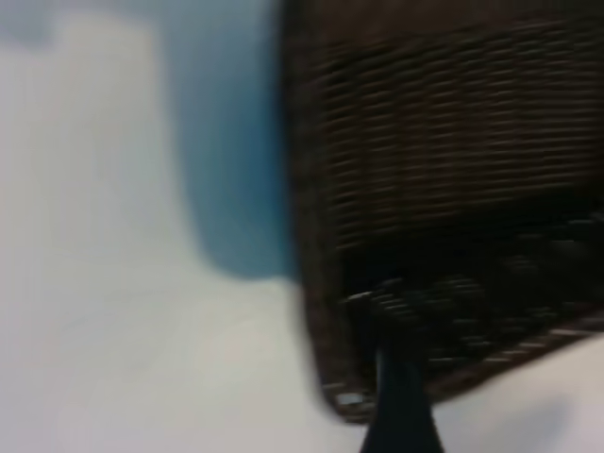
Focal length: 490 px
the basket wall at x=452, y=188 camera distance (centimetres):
32.7
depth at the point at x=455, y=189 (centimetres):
32.7
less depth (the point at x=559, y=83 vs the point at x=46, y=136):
point at x=46, y=136
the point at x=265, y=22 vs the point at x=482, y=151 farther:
point at x=482, y=151
